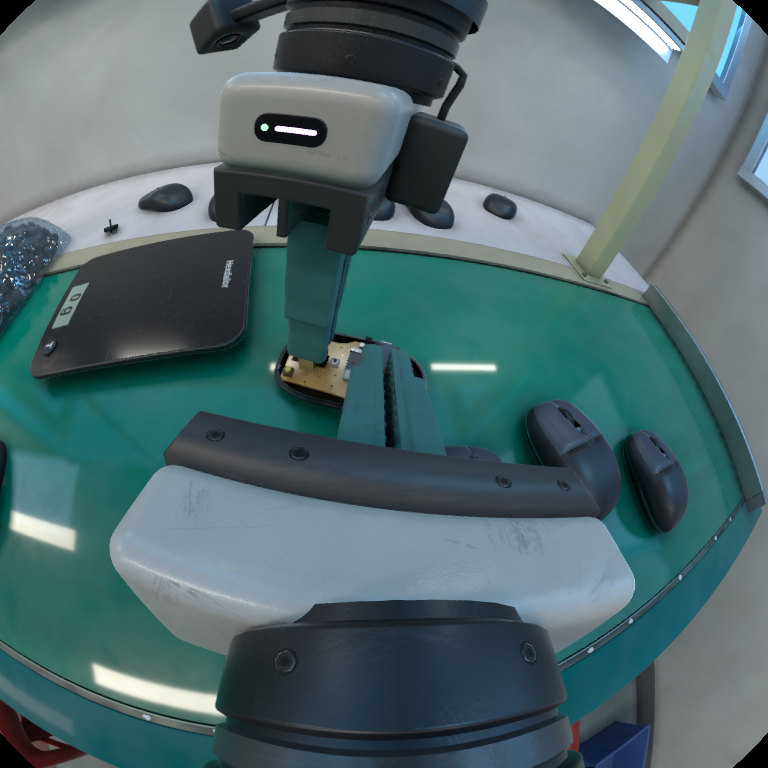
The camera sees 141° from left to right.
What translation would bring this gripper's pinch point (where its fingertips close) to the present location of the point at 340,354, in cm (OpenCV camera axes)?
(-3.0, -1.0, 3.3)

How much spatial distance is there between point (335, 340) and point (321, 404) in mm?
60

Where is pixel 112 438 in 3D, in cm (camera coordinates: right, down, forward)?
(-18.7, 3.8, 15.6)

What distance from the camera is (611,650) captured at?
0.411 ft

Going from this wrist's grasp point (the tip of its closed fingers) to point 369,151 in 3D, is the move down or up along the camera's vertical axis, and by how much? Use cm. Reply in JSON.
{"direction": "up", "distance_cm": 4.3}

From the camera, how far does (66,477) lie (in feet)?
0.425

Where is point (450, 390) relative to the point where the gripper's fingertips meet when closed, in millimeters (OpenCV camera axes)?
(51, 16, 47)

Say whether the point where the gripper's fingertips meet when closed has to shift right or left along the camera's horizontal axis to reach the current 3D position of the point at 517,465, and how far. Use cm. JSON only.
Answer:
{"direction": "right", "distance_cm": 3.8}

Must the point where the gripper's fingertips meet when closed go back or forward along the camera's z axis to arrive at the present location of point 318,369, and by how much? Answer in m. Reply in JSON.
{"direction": "forward", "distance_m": 0.023}

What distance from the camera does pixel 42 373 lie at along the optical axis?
0.145 metres

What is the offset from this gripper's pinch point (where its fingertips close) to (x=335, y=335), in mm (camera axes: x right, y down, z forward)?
(-35, -25, 44)

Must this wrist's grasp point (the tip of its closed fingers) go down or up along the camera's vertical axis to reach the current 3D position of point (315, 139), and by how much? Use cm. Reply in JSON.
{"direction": "up", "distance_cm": 4.6}

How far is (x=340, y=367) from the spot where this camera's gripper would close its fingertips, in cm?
3.9

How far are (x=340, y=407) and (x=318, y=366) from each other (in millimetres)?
41

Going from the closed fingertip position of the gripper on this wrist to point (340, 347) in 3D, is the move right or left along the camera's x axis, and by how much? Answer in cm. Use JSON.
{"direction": "left", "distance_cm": 3.0}

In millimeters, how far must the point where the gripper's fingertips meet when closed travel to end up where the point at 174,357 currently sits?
161

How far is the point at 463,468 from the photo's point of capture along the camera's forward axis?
0.075 metres

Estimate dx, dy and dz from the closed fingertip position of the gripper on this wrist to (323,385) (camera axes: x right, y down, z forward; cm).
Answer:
(-3.9, 1.2, 1.6)

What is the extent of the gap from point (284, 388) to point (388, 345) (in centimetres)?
7.9

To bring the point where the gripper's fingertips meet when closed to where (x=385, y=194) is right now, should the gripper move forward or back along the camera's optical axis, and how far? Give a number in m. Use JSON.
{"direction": "back", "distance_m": 0.083}
